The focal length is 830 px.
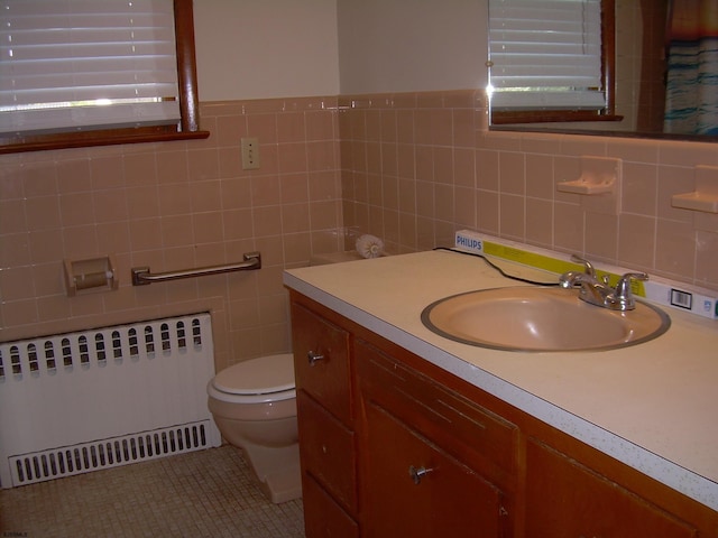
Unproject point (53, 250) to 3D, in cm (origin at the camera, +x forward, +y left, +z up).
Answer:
(272, 100, 6)

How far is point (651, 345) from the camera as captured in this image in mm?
1387

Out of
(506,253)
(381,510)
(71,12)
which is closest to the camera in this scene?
(381,510)

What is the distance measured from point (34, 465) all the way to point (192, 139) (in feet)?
4.07

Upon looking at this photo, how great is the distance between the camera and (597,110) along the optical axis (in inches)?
74.0

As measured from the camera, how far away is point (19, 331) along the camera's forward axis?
108 inches

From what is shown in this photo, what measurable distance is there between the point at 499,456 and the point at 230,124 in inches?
73.8

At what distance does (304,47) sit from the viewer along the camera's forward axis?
2959 millimetres

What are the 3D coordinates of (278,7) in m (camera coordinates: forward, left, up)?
(2.90, 0.28, 0.92)

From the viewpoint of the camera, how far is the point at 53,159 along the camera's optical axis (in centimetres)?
267

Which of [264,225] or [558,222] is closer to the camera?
[558,222]

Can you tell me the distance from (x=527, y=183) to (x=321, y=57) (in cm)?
122

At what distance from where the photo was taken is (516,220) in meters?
2.11

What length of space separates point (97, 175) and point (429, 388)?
1.67 m

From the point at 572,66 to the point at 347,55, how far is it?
1123 mm

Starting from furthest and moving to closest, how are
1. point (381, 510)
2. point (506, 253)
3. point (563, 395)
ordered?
point (506, 253)
point (381, 510)
point (563, 395)

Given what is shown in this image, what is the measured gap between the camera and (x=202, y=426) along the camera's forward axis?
9.97 ft

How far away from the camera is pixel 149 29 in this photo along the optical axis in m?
2.72

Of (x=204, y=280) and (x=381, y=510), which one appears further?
(x=204, y=280)

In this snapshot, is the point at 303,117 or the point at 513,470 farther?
the point at 303,117

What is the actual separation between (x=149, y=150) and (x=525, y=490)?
6.35 ft

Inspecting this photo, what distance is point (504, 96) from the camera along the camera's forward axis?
2168 mm

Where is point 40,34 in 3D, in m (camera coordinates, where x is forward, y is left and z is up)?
(2.59, 0.99, 0.73)
